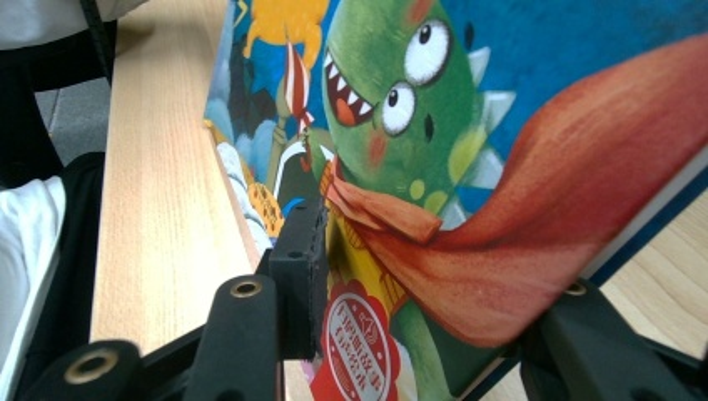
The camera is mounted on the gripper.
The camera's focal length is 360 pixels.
Prompt: Find the cover. Give the pixel, then the depth in cm.
Response: (x=466, y=167), 6.8 cm

Prompt: Is the camera closer to the spot at (x=212, y=131) than to the spot at (x=242, y=126)?
Response: No.

